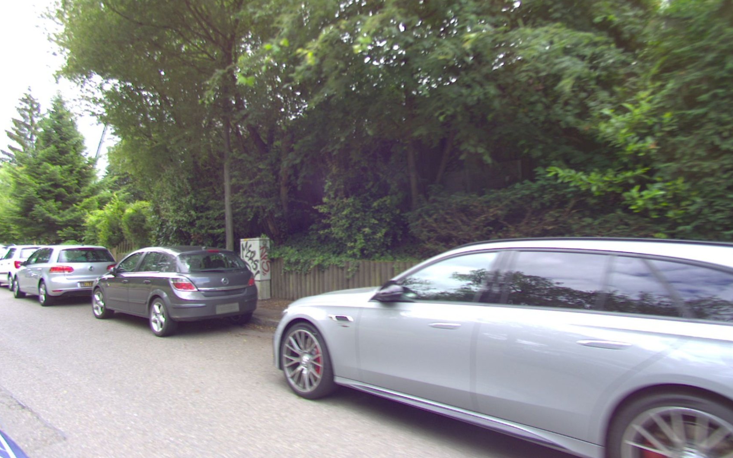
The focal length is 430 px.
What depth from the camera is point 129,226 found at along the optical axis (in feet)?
49.3

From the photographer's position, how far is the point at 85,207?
23365 millimetres

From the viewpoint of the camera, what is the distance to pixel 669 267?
245 cm

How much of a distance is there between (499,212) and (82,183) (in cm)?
2537

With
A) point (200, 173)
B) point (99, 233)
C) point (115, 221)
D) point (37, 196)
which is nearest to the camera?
point (200, 173)

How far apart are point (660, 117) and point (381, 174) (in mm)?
4902

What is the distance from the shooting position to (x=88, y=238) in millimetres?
22360

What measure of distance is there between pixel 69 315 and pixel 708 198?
10980mm

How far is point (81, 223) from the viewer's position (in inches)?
897

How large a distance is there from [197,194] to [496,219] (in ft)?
28.5

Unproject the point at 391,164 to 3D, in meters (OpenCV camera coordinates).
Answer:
(0.52, -1.30, 9.08)

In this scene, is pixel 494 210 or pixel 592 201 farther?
pixel 494 210

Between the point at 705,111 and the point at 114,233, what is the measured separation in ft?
59.8

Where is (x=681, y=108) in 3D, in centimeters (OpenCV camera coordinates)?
(368, -137, 521)

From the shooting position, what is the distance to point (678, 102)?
529cm

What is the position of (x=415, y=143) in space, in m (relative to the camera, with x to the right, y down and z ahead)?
(0.97, -1.68, 8.76)

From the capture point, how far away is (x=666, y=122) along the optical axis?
18.1ft

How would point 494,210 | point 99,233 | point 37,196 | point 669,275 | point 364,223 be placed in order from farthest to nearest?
1. point 37,196
2. point 99,233
3. point 364,223
4. point 494,210
5. point 669,275

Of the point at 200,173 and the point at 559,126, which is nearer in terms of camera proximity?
the point at 559,126

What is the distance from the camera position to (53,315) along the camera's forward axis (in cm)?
878

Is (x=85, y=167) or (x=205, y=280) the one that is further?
(x=85, y=167)

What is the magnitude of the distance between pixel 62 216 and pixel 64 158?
328cm

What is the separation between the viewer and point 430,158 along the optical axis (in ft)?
35.0
